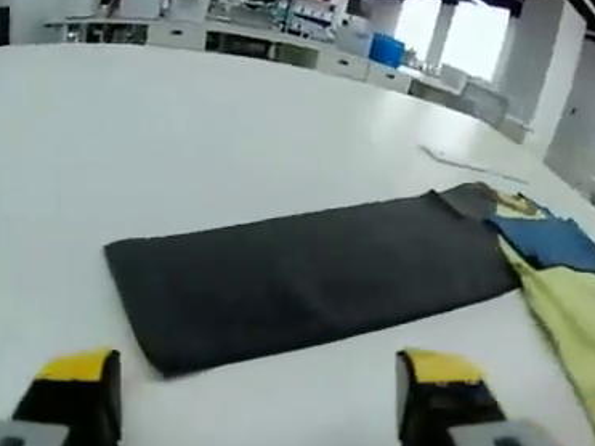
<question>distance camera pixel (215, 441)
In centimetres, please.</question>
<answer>11.0 centimetres</answer>
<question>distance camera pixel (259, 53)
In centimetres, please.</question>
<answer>302.4 centimetres</answer>
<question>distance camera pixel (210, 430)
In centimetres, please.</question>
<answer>11.4 centimetres</answer>
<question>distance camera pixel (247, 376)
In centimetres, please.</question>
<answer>14.0 centimetres</answer>
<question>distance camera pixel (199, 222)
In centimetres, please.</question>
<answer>22.2 centimetres</answer>
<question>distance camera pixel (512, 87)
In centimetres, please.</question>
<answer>363.3 centimetres</answer>
